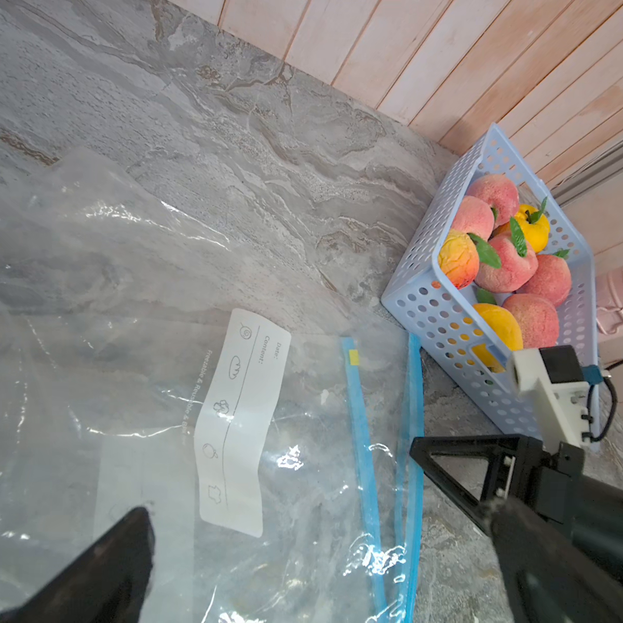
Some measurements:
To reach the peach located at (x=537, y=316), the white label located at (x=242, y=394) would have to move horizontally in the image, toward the right.
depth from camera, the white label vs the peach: closer
